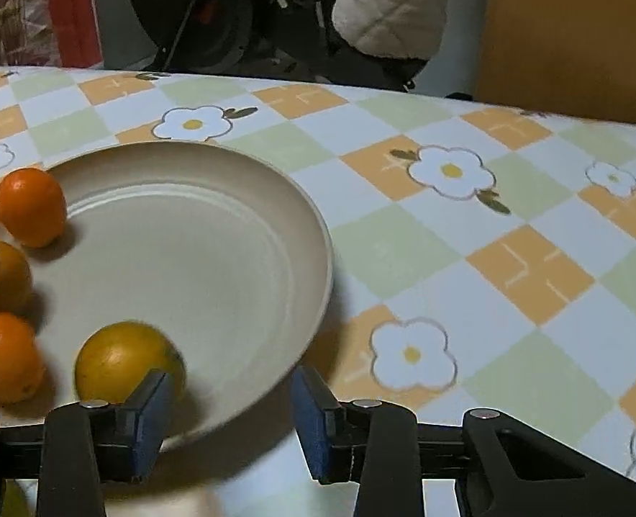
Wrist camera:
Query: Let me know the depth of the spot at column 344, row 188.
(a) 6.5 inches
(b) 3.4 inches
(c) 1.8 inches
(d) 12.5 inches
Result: d
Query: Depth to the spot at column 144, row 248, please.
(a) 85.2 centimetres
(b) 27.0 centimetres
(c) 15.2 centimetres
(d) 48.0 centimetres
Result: b
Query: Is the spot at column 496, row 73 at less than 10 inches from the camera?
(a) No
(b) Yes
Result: a
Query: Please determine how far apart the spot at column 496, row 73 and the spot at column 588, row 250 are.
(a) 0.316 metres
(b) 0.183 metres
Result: a
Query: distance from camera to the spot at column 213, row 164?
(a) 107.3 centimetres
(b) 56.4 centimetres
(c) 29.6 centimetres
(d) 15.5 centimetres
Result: c
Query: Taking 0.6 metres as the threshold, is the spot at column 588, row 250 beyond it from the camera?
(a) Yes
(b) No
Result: b
